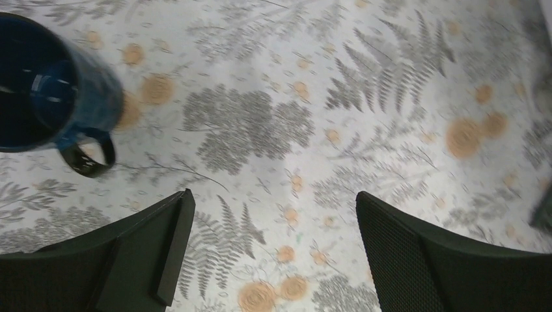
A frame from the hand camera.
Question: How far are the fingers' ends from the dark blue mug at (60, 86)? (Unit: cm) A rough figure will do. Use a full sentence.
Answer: From the end effector fingertips to the dark blue mug at (60, 86) it is 24 centimetres.

